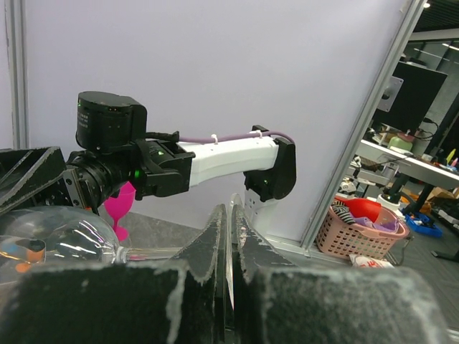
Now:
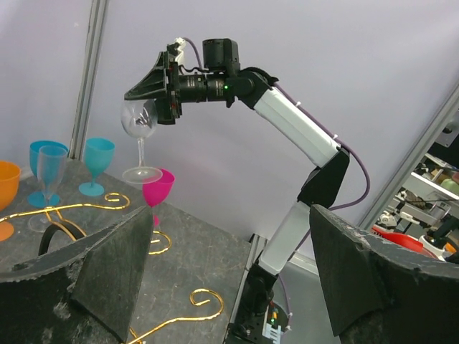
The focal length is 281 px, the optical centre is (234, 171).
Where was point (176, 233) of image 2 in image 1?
[148, 242]
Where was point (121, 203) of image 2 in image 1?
hidden
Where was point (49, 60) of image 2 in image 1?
out of view
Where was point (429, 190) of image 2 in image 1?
[379, 153]
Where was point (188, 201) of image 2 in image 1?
[155, 205]
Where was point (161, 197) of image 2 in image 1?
[125, 209]
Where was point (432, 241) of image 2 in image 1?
[389, 198]
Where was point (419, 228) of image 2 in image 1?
[376, 189]
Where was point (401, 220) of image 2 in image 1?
[360, 184]
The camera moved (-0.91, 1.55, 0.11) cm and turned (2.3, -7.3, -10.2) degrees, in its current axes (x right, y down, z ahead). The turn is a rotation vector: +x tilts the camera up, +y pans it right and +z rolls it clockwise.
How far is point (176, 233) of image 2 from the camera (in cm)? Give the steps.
In image 1: (148, 242)
Lens distortion: small
Without the rotation = (148, 242) rotated by (-2.3, 7.3, 10.2) degrees = (173, 239)
Disparity in y = 239 - 233 = 6 px, too small to triangulate
Depth ≈ 85.8 cm
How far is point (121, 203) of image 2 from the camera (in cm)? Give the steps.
In image 1: hidden, so can't triangulate
Depth ≈ 88.7 cm
